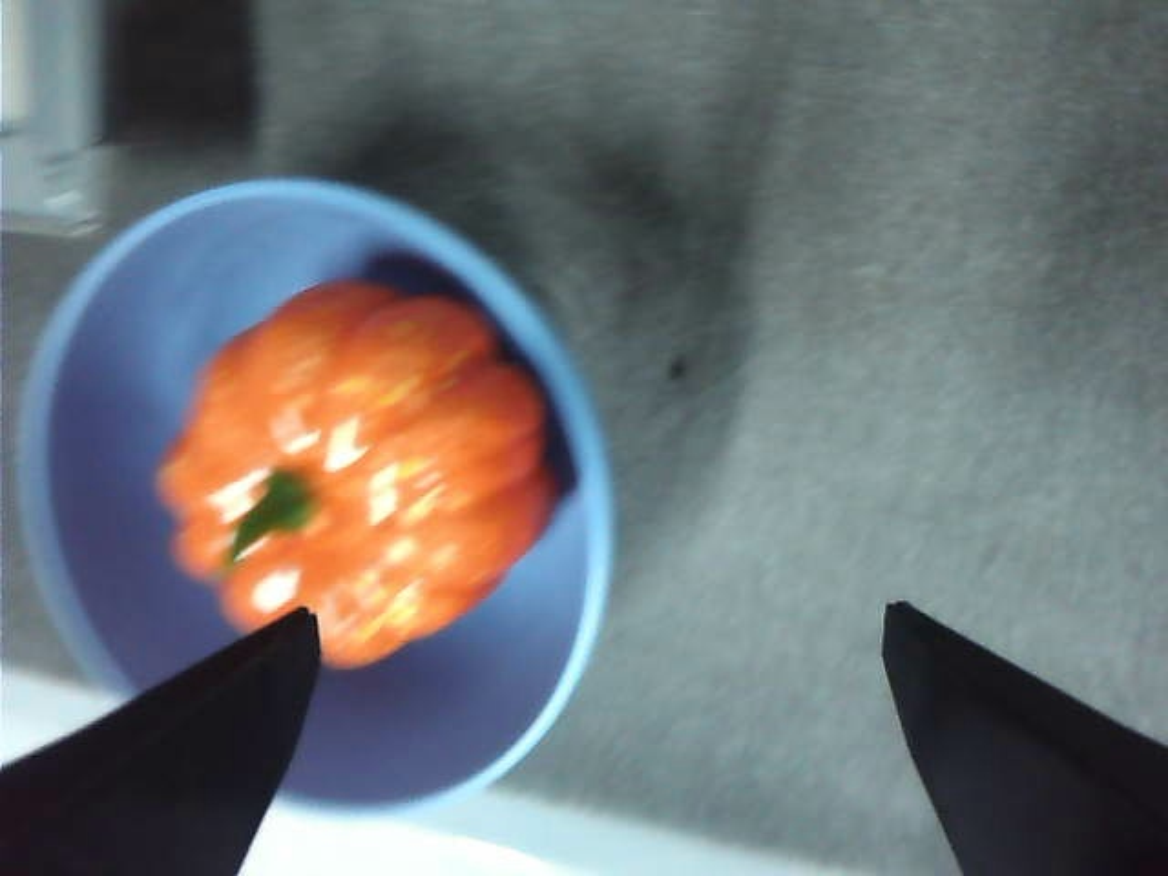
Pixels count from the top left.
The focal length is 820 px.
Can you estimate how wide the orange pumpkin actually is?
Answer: Approx. 7.8 cm.
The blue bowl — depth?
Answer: Approx. 19.5 cm.
